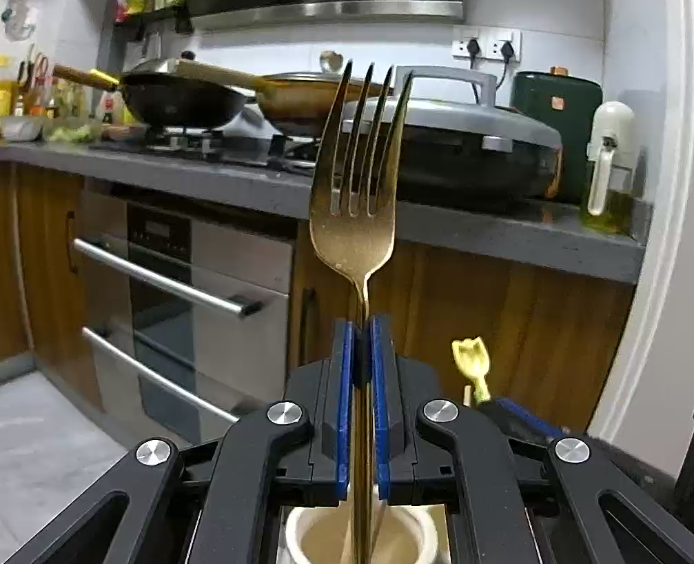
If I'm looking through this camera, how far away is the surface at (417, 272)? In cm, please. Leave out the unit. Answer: 52.2
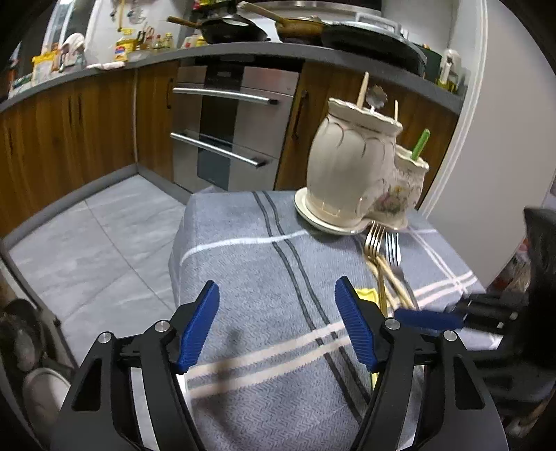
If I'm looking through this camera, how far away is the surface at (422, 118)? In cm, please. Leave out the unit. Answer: 38.9
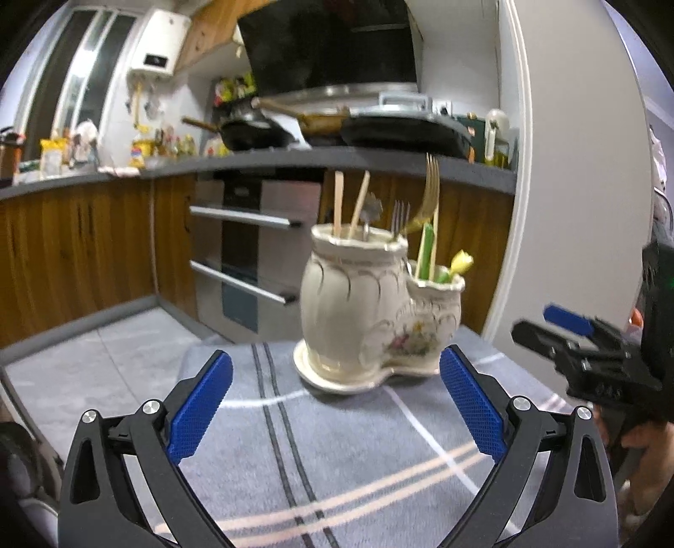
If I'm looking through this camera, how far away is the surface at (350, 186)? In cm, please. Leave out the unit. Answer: 57.7
